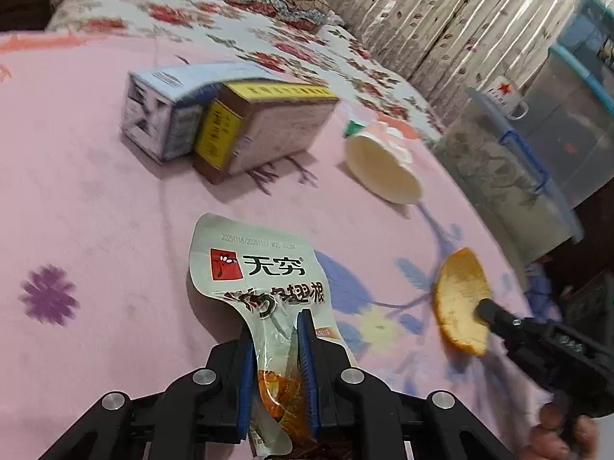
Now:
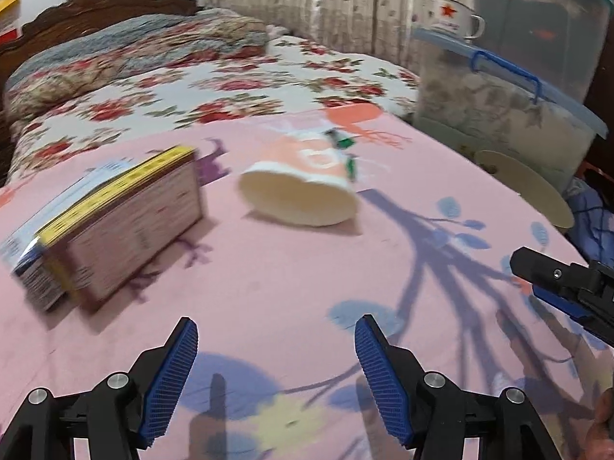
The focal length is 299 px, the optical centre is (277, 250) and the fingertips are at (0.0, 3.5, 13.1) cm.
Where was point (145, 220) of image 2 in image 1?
[293, 128]
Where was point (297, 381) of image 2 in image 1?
[382, 299]
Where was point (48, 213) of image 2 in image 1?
[209, 72]
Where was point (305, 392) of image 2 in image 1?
[386, 308]
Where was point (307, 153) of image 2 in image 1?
[396, 146]
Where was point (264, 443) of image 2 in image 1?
[363, 337]
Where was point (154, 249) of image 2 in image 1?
[277, 154]
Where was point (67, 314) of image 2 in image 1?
[184, 173]
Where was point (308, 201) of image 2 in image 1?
[388, 179]
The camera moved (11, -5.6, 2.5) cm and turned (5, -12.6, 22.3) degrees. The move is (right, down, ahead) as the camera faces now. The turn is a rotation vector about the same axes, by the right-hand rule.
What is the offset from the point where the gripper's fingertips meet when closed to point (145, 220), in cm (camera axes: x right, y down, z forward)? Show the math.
Match in image 1: (293, 128)
Lens distortion: small
Corrected for the turn = (293, 128) rotated by (-5, 12.6, -22.3) degrees = (315, 145)
Shift in x = 315 - 145 = 170 px
Pixels from centre = 315 - 277 = 38 px
Depth = (focal length × move right - pixels from centre × move ahead) / shift = (299 × 11 - 38 × 2.5) / 170 = (3289 - 95) / 170 = 3194 / 170 = 18.8 cm
Right of the camera ≈ -9.0 cm
Down from the camera ≈ -2.1 cm
Offset = (right, down, depth) - fingertips = (-9.0, -2.1, 18.8) - (0.0, 3.5, 13.1) = (-9.0, -5.6, 5.7) cm
Would closing now pinch that exact spot? no
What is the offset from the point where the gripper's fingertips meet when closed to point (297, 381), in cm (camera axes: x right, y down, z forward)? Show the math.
Match in image 1: (382, 299)
Lens distortion: small
Corrected for the turn = (382, 299) rotated by (-5, 12.6, -22.3) degrees = (482, 270)
Shift in x = 482 - 297 = 185 px
Pixels from centre = 482 - 277 = 205 px
Depth = (focal length × move right - pixels from centre × move ahead) / shift = (299 × 11 - 205 × 2.5) / 185 = (3289 - 512.5) / 185 = 2776.5 / 185 = 15.0 cm
Right of the camera ≈ 1.1 cm
Down from the camera ≈ 7.0 cm
Offset = (right, down, depth) - fingertips = (1.1, 7.0, 15.0) - (0.0, 3.5, 13.1) = (1.1, 3.5, 1.9) cm
Would closing now pinch that exact spot? no
